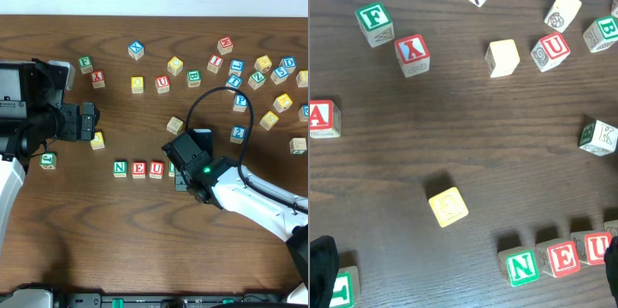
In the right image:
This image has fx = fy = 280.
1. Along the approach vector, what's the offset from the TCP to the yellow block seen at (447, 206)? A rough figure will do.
The approach depth from the fingertips to the yellow block seen at (447, 206) is about 15 cm.
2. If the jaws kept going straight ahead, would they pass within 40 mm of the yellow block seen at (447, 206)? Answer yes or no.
No
